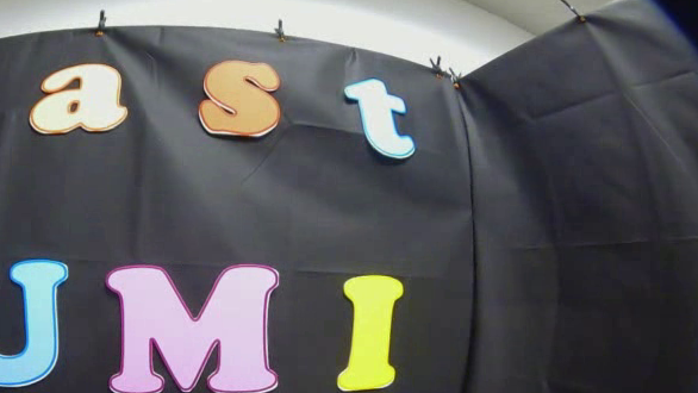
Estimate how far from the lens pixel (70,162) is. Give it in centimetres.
It's 68.4 centimetres away.
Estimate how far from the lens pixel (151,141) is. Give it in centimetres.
It's 77.1 centimetres away.
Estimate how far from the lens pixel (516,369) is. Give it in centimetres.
It's 91.3 centimetres away.
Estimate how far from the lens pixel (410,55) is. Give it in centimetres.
It's 124.7 centimetres away.
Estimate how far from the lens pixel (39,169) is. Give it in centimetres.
It's 64.7 centimetres away.
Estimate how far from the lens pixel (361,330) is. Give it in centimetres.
It's 86.6 centimetres away.
